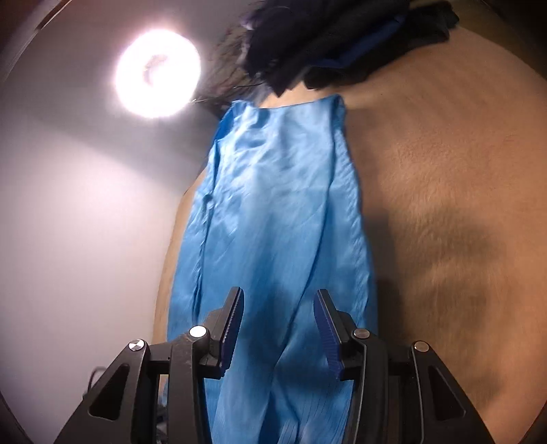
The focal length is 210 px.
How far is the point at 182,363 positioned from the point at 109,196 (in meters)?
0.803

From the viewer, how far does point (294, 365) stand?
12.4 centimetres

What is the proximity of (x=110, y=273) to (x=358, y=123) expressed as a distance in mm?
768

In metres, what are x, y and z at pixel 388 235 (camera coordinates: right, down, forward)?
(0.077, 0.001, 0.132)

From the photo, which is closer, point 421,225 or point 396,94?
point 421,225

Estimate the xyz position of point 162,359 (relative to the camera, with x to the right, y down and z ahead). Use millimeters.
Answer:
(-43, 47, 60)

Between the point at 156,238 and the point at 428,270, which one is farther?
the point at 156,238

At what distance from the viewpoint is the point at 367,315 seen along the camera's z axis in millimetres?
106

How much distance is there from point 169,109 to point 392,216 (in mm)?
703

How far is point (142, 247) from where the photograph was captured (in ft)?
2.087

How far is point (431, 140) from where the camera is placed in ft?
0.392

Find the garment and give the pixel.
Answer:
(280, 212)

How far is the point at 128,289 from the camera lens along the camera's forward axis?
56.3 cm

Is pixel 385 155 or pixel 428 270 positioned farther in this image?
pixel 385 155

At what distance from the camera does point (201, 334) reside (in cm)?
7.1

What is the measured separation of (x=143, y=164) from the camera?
69.9 cm

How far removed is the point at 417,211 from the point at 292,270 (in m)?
0.102

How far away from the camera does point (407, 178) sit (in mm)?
131

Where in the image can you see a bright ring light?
(157, 73)
